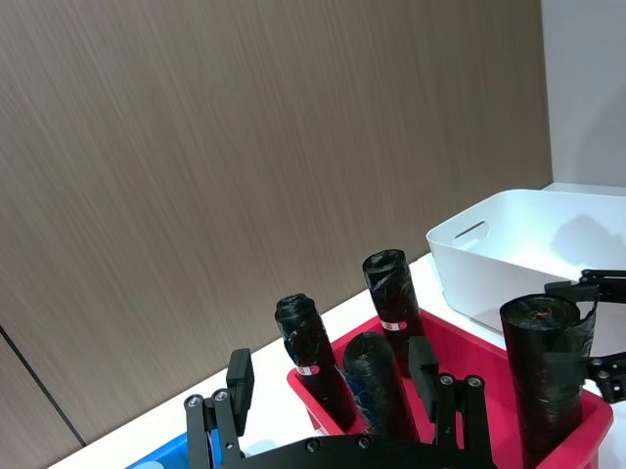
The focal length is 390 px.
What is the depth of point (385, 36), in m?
0.61
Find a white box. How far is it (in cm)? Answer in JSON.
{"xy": [522, 239], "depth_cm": 61.1}
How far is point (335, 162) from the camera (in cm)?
61.5
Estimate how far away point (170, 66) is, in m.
0.48
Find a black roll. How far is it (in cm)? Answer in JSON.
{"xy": [373, 378], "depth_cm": 26.6}
